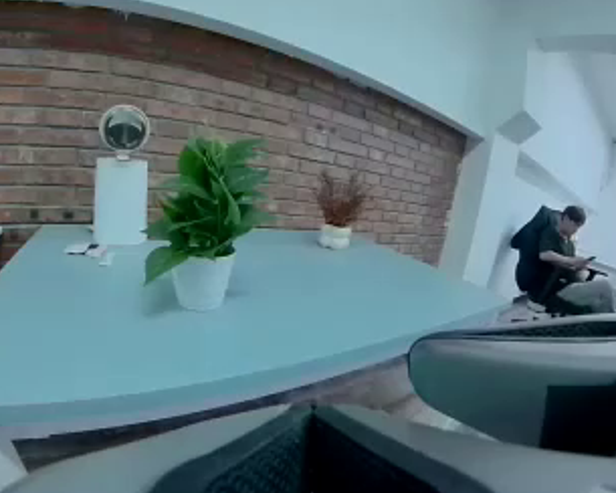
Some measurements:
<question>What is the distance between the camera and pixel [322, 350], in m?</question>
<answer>approximately 0.410 m</answer>
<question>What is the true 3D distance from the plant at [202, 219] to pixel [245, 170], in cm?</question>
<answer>approximately 9.9 cm</answer>
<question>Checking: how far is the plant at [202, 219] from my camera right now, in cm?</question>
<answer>approximately 39.1 cm</answer>
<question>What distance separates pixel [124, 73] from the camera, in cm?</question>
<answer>approximately 77.1 cm</answer>
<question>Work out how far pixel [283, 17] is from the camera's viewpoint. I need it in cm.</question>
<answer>approximately 85.8 cm</answer>
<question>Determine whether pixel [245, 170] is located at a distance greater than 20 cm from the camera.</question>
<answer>yep</answer>
